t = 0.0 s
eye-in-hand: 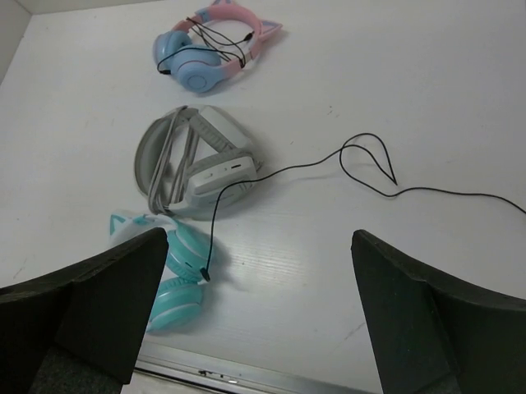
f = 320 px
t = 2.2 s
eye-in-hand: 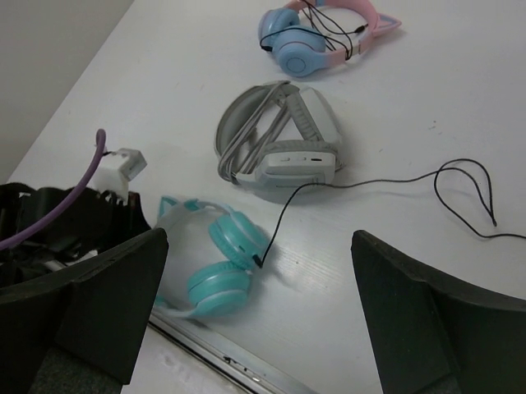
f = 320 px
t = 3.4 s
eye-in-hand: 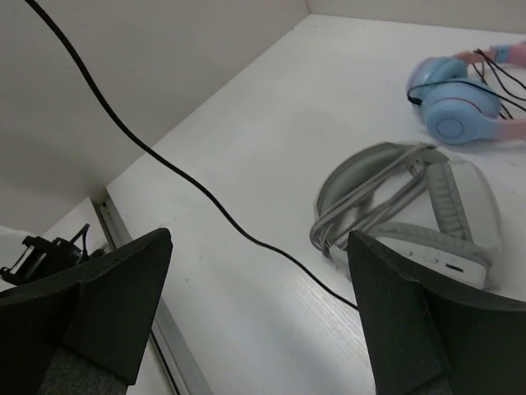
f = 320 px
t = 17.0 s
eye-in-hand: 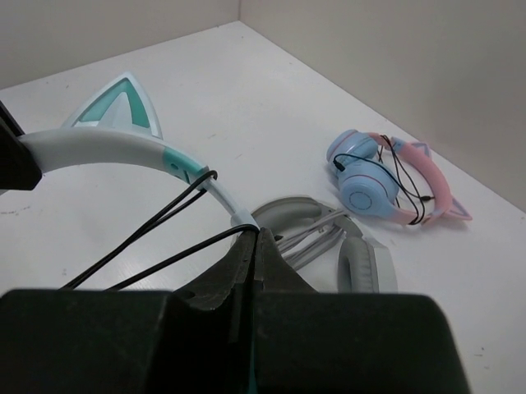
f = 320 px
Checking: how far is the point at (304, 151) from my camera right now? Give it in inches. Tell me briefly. I'd estimate 22.5 inches.
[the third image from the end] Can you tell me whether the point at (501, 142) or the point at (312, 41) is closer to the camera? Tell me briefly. Closer: the point at (501, 142)
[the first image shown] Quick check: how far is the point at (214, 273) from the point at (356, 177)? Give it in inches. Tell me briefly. Around 10.3 inches, point to point.
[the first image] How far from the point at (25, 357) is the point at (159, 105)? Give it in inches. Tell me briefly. It's about 24.6 inches.
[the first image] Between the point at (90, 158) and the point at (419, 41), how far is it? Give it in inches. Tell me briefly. Roughly 25.2 inches in a straight line.
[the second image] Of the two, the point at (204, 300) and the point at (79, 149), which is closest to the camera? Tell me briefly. The point at (204, 300), by the look of it.
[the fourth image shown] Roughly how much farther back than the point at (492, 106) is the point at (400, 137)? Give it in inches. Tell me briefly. The point at (400, 137) is farther by 4.8 inches.
